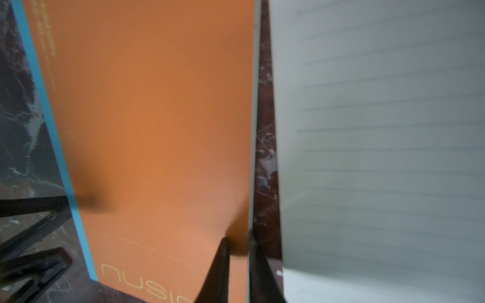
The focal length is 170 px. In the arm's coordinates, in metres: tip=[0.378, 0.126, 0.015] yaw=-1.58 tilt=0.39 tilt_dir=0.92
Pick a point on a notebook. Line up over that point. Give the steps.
Notebook: pixel (144, 71)
Spot straight below the gripper: (239, 245)
Offset right in the image ≈ -0.050 m
Offset up in the image ≈ 0.088 m
Image right, in the arm's axes = (cos(yaw), sin(yaw)) = (cos(-1.58), sin(-1.58)) = (-0.009, -1.000)
Image up, in the arm's axes = (-sin(yaw), cos(yaw)) = (1.000, -0.009)
Move = offset right * image right + offset up * image up = -0.050 * (-0.009, -1.000) + 0.088 * (1.000, -0.009) = (0.088, 0.049) m
Target = tip + move = (0.378, 0.126) + (0.088, 0.049) = (0.466, 0.175) m
Distance to move = sqrt(0.088^2 + 0.049^2) = 0.101 m
Already lined up (within 0.02 m)? 0.101 >= 0.02, so no
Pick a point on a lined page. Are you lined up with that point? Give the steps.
Lined page: pixel (379, 65)
Spot straight below the gripper: (239, 245)
Offset right in the image ≈ 0.051 m
Offset up in the image ≈ 0.083 m
Image right, in the arm's axes = (cos(yaw), sin(yaw)) = (cos(-1.58), sin(-1.58)) = (-0.009, -1.000)
Image up, in the arm's axes = (-sin(yaw), cos(yaw)) = (1.000, -0.009)
Move = offset right * image right + offset up * image up = 0.051 * (-0.009, -1.000) + 0.083 * (1.000, -0.009) = (0.083, -0.052) m
Target = tip + move = (0.378, 0.126) + (0.083, -0.052) = (0.461, 0.074) m
Distance to move = sqrt(0.083^2 + (-0.052)^2) = 0.098 m
Lined up (within 0.02 m)? 0.098 >= 0.02, so no
